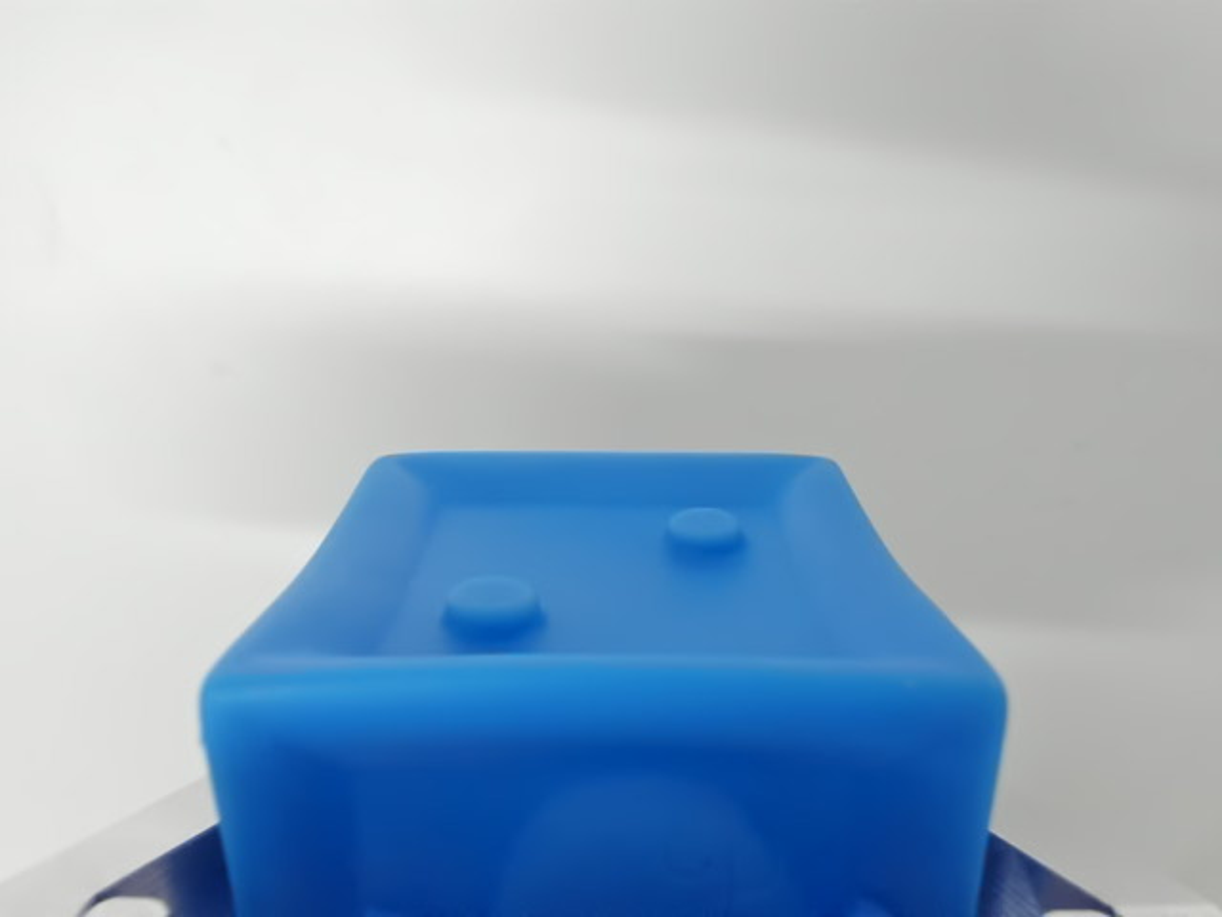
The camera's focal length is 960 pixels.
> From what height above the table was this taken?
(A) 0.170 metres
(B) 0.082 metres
A
